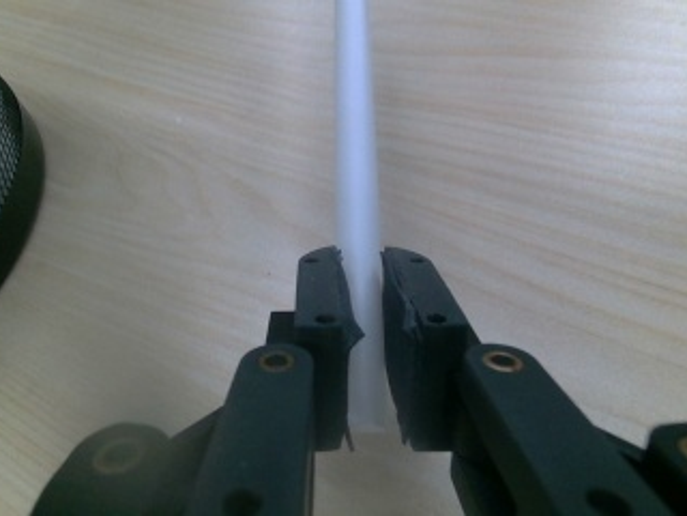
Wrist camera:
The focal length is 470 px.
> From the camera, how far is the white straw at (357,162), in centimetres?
The z-distance from the camera to the white straw at (357,162) is 13.6 cm.
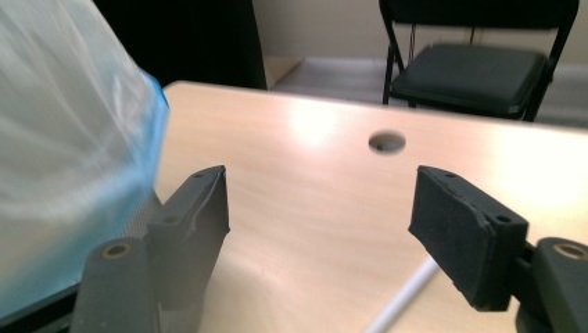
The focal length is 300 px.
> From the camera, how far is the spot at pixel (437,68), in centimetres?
The z-distance from the camera to the spot at pixel (437,68) is 100.7 cm.
